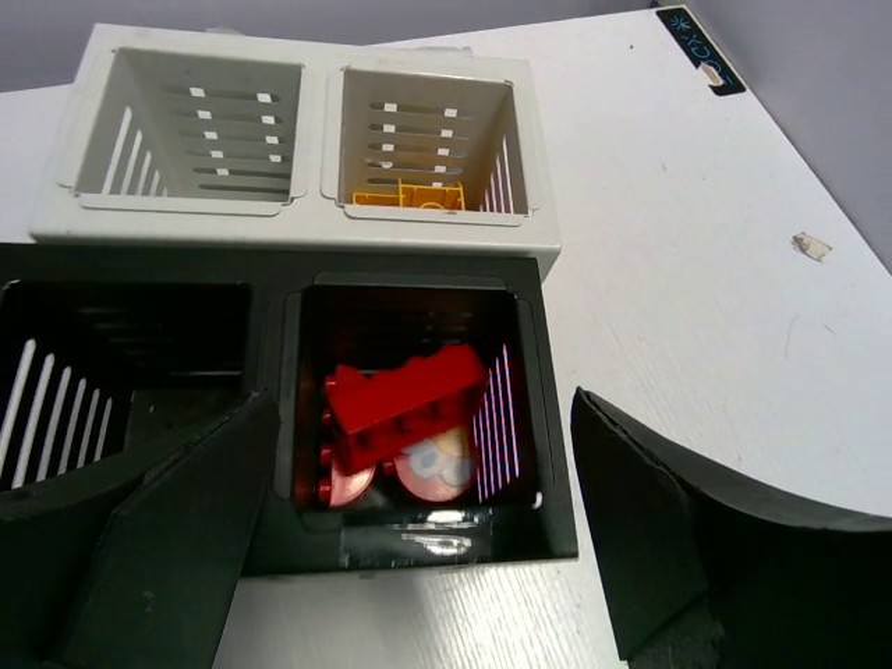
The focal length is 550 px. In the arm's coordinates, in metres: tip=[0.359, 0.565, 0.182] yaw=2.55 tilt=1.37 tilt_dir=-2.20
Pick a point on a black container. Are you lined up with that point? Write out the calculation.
Black container: pixel (177, 337)
Spot straight below the gripper: (392, 492)
Error right in the picture ≈ -0.091 m
Error up in the picture ≈ 0.048 m
Picture right, in the arm's axes = (cos(yaw), sin(yaw)) = (cos(2.55), sin(2.55)) = (-0.830, 0.558)
Picture up, in the arm's axes = (-sin(yaw), cos(yaw)) = (-0.558, -0.830)
Move = error right × picture right + error up × picture up = -0.091 × (-0.830, 0.558) + 0.048 × (-0.558, -0.830) = (0.049, -0.091) m
Target = tip + move = (0.359, 0.565) + (0.049, -0.091) = (0.408, 0.474) m
Length of the move = √(0.049² + (-0.091)²) = 0.103 m
Lined up (within 0.02 m)? 0.103 ≥ 0.02, so no
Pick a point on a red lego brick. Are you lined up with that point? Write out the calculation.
Red lego brick: pixel (385, 411)
Spot straight below the gripper: (392, 492)
Error right in the picture ≈ -0.007 m
Error up in the picture ≈ 0.022 m
Picture right, in the arm's axes = (cos(yaw), sin(yaw)) = (cos(2.55), sin(2.55)) = (-0.830, 0.558)
Picture up, in the arm's axes = (-sin(yaw), cos(yaw)) = (-0.558, -0.830)
Move = error right × picture right + error up × picture up = -0.007 × (-0.830, 0.558) + 0.022 × (-0.558, -0.830) = (-0.006, -0.022) m
Target = tip + move = (0.359, 0.565) + (-0.006, -0.022) = (0.353, 0.543) m
Length of the move = √((-0.006)² + (-0.022)²) = 0.023 m
Lined up (within 0.02 m)? 0.023 ≥ 0.02, so no
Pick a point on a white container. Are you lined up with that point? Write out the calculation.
White container: pixel (200, 138)
Spot straight below the gripper: (392, 492)
Error right in the picture ≈ -0.105 m
Error up in the picture ≈ 0.157 m
Picture right, in the arm's axes = (cos(yaw), sin(yaw)) = (cos(2.55), sin(2.55)) = (-0.830, 0.558)
Picture up, in the arm's axes = (-sin(yaw), cos(yaw)) = (-0.558, -0.830)
Move = error right × picture right + error up × picture up = -0.105 × (-0.830, 0.558) + 0.157 × (-0.558, -0.830) = (0.000, -0.189) m
Target = tip + move = (0.359, 0.565) + (0.000, -0.189) = (0.359, 0.376) m
Length of the move = √(0.000² + (-0.189)²) = 0.189 m
Lined up (within 0.02 m)? 0.189 ≥ 0.02, so no
